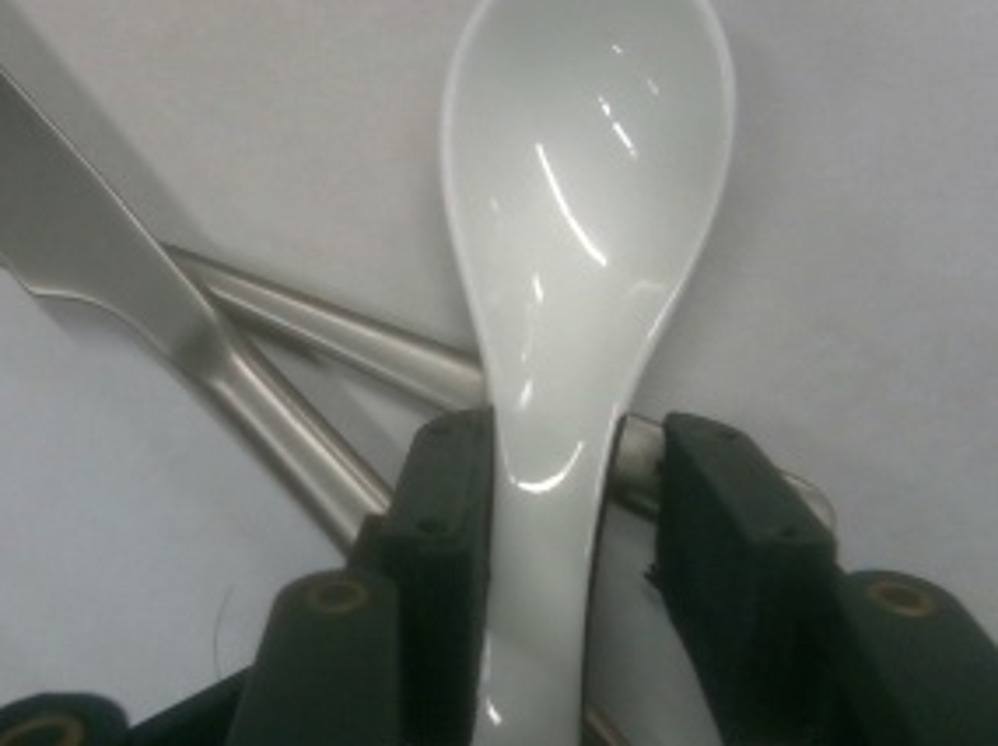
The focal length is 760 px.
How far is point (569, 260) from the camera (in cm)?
10.0
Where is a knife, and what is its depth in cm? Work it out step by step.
Position in the image: (57, 222)
Edges: (63, 296), (140, 225)
Apparent size = sqrt((140 - 63)^2 + (296 - 225)^2) = 105 px
Real size ≈ 1.7 cm
Distance from the camera = focal length * real size / apparent size = 760 * 1.7 / 105 = 12.3 cm
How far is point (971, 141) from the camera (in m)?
0.119
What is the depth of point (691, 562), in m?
0.083
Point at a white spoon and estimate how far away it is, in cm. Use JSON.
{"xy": [586, 120], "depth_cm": 10.2}
